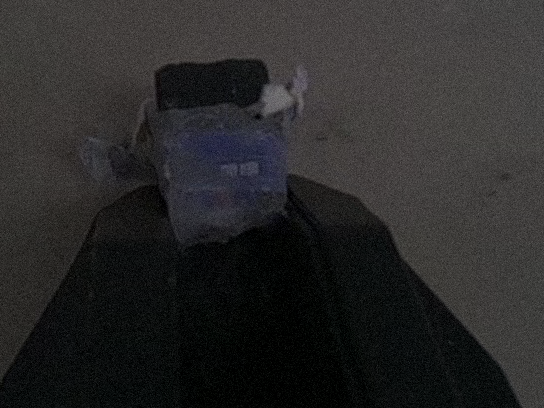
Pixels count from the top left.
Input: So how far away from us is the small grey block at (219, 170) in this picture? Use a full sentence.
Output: From where the picture was taken, the small grey block at (219, 170) is about 84 millimeters away.
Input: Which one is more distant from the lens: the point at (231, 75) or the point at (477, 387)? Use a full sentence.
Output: Between the point at (477, 387) and the point at (231, 75), the one that lies farther from the camera is the point at (231, 75).
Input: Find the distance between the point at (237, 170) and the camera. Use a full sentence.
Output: The camera is separated from the point at (237, 170) by 84 millimeters.
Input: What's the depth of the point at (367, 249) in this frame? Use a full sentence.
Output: The point at (367, 249) has a depth from the camera of 74 millimeters.
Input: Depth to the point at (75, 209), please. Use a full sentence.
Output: The camera sees the point at (75, 209) at a depth of 111 millimeters.
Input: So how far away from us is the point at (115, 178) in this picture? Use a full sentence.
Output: From the lens, the point at (115, 178) is about 114 millimeters away.
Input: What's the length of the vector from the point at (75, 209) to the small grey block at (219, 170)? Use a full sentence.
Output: The segment joining the point at (75, 209) and the small grey block at (219, 170) has a length of 36 millimeters.
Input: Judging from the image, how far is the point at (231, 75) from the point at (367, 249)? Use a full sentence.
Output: Between the point at (231, 75) and the point at (367, 249), the distance is 35 millimeters.
